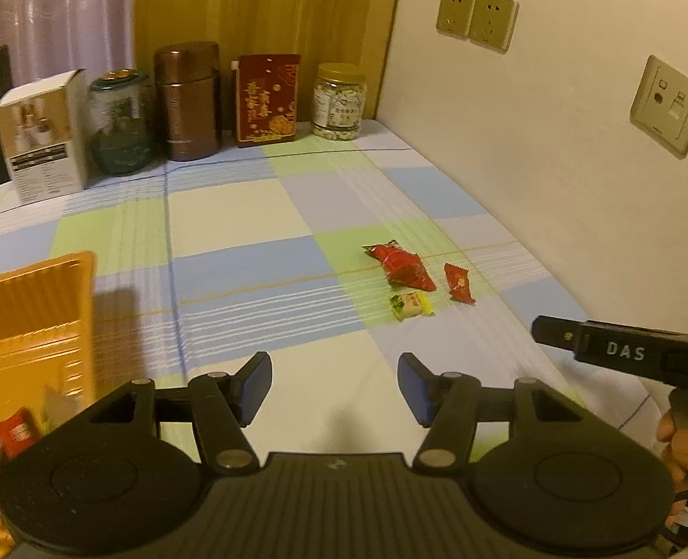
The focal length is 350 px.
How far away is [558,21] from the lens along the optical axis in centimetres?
29.4

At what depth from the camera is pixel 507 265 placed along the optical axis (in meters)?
0.434

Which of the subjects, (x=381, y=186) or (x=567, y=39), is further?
(x=381, y=186)

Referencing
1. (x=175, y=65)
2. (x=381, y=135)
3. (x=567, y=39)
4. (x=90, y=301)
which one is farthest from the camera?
(x=381, y=135)

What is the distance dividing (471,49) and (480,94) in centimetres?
8.1

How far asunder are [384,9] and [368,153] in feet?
1.092

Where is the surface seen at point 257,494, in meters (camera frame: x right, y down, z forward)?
(-0.015, 0.037, 0.051)

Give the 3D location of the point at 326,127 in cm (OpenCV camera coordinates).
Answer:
(-3.2, -28.7, 61.2)

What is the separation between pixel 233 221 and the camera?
42.3 cm

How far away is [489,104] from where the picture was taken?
18.18 inches

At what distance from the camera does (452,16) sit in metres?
0.447

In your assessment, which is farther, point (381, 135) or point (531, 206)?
point (381, 135)

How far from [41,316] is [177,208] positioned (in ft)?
0.786

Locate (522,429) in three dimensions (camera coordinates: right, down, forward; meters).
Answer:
(0.041, 0.034, 0.066)

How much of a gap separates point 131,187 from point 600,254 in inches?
26.69

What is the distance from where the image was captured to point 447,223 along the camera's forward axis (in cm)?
48.1

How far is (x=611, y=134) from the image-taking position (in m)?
0.299

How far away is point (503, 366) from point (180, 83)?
58.1 cm

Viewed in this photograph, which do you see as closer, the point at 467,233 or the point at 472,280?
the point at 472,280

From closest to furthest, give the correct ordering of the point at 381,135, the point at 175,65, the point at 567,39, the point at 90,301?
the point at 90,301, the point at 567,39, the point at 175,65, the point at 381,135

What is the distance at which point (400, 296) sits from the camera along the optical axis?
0.353m

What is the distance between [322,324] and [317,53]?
0.549 meters

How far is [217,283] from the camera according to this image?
0.348 m
